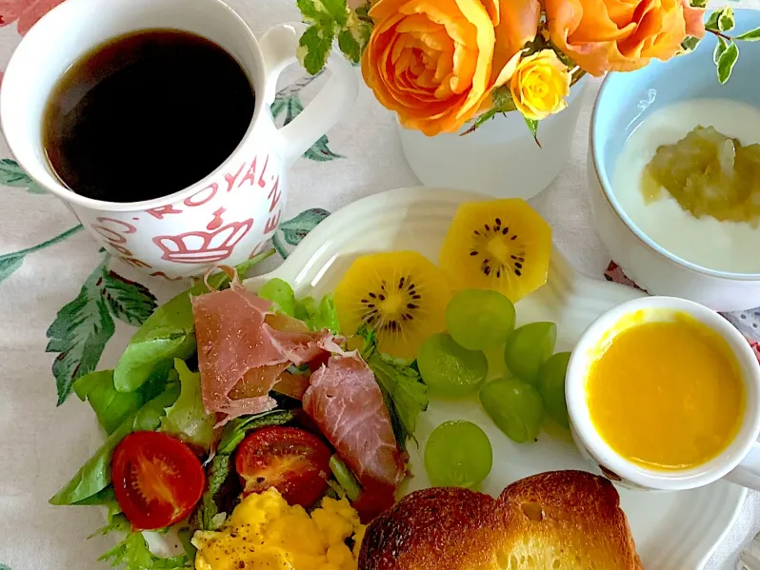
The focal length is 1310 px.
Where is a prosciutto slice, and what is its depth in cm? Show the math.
Pixel: (249, 350)
Endpoints: (201, 371), (329, 331)
Size in the image = √((329 - 201)² + (371 - 331)²) = 134 px
Actual size ≈ 5.4 cm
Depth = focal length · actual size / size in the image = 1310 · 5.4 / 134 = 52.8 cm
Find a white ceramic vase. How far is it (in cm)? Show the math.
Pixel: (496, 154)
Endpoints: (410, 167), (570, 139)
Size in the image = √((570 - 410)² + (167 - 139)²) = 162 px
Actual size ≈ 7.0 cm
Depth = focal length · actual size / size in the image = 1310 · 7.0 / 162 = 56.6 cm
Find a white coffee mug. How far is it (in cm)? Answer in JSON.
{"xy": [723, 465], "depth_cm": 51.1}
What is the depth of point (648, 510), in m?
0.55
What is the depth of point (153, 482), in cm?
52.7
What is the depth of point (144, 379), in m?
0.54
